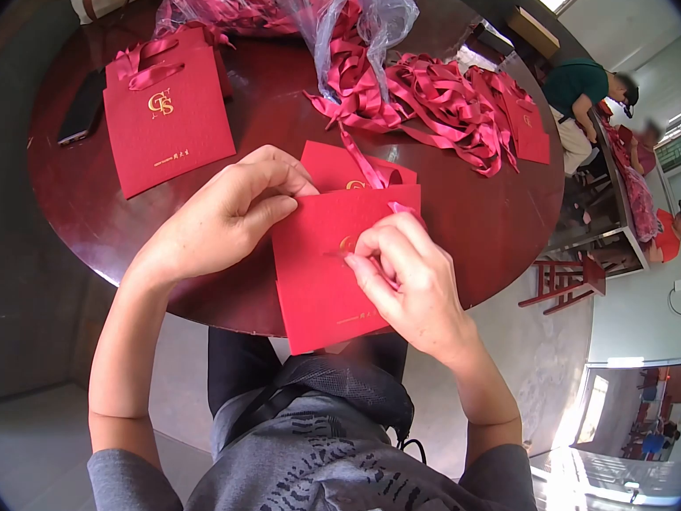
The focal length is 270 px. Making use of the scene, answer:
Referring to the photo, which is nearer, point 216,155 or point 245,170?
point 245,170

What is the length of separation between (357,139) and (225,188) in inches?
8.98

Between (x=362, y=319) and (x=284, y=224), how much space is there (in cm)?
11.8

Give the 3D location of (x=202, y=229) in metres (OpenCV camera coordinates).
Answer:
(-0.079, -0.015, 0.141)

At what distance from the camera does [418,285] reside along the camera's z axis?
18.2 centimetres

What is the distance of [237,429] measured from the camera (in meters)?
0.32

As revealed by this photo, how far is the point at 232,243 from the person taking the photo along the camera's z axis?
0.15 m

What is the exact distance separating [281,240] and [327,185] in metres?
0.11

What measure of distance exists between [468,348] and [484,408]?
118mm

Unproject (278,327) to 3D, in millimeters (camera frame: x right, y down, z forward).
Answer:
(-59, 69, 250)

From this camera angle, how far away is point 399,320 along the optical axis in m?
0.20

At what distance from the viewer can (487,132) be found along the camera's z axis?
0.38m

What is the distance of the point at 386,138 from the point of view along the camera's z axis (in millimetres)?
339

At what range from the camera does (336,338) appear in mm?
245

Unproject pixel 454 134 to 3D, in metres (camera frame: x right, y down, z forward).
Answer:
(0.173, -0.185, 0.359)

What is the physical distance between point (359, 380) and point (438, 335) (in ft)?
0.81

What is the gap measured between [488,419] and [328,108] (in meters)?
0.44

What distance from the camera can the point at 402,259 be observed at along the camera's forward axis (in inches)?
7.33

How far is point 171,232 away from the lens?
5.45 inches
